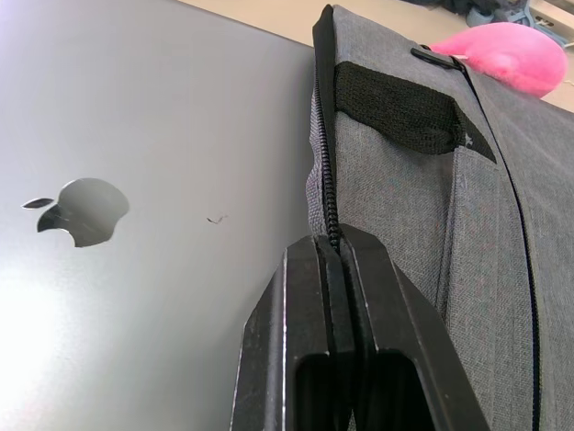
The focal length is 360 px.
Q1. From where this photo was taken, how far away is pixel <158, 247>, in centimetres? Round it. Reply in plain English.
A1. In this image, the depth of pixel <158, 247> is roughly 11 centimetres.

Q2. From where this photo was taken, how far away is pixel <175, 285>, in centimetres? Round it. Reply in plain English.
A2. In this image, the depth of pixel <175, 285> is roughly 10 centimetres.

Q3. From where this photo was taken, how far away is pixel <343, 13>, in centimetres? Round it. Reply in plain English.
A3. In this image, the depth of pixel <343, 13> is roughly 18 centimetres.

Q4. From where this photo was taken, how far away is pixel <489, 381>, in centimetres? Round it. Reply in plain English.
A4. In this image, the depth of pixel <489, 381> is roughly 9 centimetres.

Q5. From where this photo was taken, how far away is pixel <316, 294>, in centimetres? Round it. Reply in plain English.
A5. In this image, the depth of pixel <316, 294> is roughly 6 centimetres.

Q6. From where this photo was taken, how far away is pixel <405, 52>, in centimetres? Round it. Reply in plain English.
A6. In this image, the depth of pixel <405, 52> is roughly 19 centimetres.

